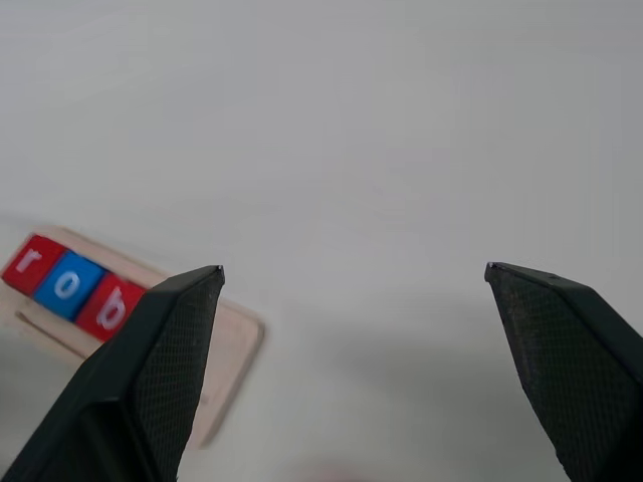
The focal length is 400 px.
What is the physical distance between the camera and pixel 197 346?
3.29 inches

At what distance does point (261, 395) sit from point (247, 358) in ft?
0.059

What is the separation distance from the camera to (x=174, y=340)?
0.230 feet

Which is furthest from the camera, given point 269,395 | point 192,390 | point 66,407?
point 269,395

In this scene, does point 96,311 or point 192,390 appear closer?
point 192,390

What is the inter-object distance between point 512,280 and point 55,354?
0.721ft

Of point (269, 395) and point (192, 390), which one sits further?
point (269, 395)

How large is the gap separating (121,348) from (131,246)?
182 millimetres

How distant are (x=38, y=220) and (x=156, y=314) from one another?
0.772 ft

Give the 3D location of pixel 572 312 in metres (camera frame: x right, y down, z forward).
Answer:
(0.045, 0.013, 0.070)

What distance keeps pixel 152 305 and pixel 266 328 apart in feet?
0.403

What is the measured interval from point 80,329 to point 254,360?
0.096 m

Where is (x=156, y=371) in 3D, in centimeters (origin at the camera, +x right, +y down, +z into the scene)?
(-2.6, 2.1, 6.3)

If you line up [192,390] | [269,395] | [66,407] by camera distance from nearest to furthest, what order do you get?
[66,407] → [192,390] → [269,395]

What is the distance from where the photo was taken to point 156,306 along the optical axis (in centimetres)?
7.2

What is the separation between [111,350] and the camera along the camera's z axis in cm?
6.2

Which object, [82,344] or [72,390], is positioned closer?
[72,390]

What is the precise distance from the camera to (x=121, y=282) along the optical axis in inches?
8.14

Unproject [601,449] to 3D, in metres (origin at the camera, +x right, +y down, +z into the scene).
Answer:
(0.045, 0.033, 0.063)

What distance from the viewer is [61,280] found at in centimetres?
21.4

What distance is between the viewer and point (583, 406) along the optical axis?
67 millimetres

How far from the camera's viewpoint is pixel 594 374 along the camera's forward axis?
0.064 meters

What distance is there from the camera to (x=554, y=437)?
0.074 m
